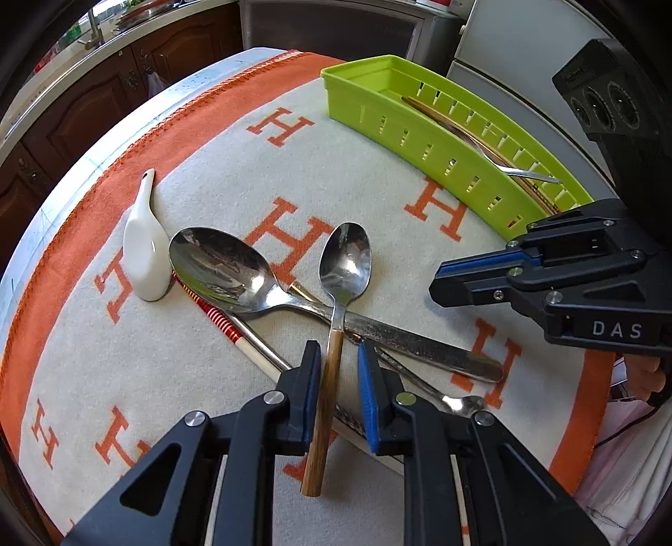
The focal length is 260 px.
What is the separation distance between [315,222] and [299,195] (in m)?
0.024

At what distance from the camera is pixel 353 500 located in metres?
0.101

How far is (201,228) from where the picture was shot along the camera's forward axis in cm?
11.9

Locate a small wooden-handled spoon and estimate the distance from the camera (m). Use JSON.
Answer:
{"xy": [332, 332], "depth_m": 0.124}

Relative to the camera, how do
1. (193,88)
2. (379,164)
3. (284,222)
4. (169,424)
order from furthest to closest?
(193,88)
(379,164)
(284,222)
(169,424)

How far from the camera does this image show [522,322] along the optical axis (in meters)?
0.145

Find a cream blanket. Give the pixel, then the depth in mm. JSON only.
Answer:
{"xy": [378, 177], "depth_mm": 175}

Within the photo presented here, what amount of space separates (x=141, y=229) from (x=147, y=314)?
2.04 inches

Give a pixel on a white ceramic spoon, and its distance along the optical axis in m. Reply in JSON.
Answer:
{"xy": [145, 256], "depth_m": 0.121}

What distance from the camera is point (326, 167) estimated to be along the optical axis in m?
0.173

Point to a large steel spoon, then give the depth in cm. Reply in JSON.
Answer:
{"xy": [235, 273], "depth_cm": 12.3}

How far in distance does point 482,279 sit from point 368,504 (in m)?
0.131

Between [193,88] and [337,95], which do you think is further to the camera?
[193,88]

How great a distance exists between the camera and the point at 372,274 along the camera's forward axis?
14.7cm

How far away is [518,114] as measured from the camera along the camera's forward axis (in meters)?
0.385

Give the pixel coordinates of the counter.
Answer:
[61,69]

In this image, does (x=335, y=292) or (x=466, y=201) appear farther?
(x=466, y=201)

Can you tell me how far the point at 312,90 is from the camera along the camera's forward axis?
217 mm

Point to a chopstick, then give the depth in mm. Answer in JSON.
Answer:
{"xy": [223, 324], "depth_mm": 125}

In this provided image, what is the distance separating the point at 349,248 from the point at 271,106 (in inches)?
6.93

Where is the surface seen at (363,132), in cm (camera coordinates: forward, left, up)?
(19.0, -2.4, 12.9)

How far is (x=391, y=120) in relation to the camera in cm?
16.0

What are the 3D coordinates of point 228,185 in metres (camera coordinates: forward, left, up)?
(0.161, 0.074, 0.070)
